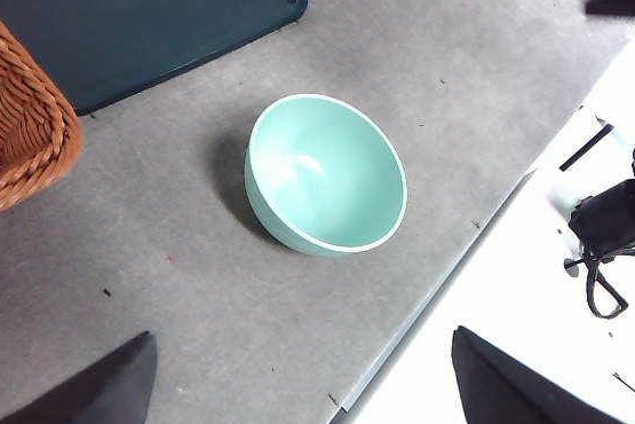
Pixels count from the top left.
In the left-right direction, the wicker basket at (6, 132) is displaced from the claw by 0.166 m to the left.
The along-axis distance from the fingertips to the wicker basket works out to 0.181 m.
